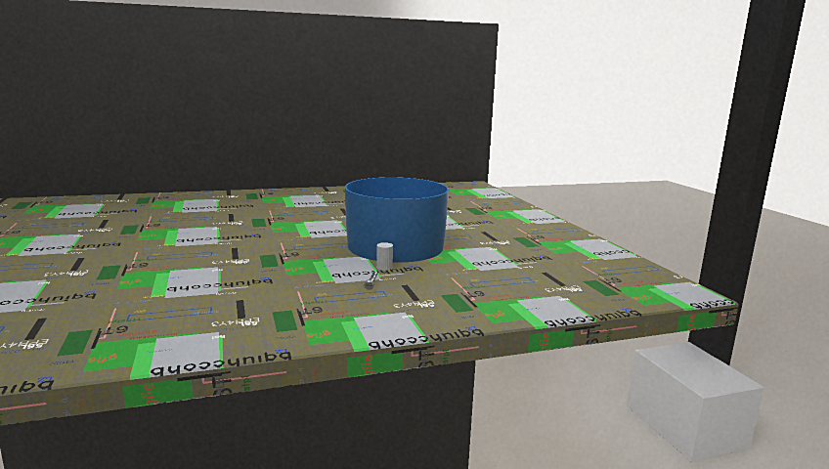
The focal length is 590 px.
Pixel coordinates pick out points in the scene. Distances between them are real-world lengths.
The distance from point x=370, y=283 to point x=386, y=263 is 7.3 centimetres.
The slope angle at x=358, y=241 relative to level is 86 degrees.
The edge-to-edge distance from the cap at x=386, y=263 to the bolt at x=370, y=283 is 2.9 centimetres.
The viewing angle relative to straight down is 73 degrees.
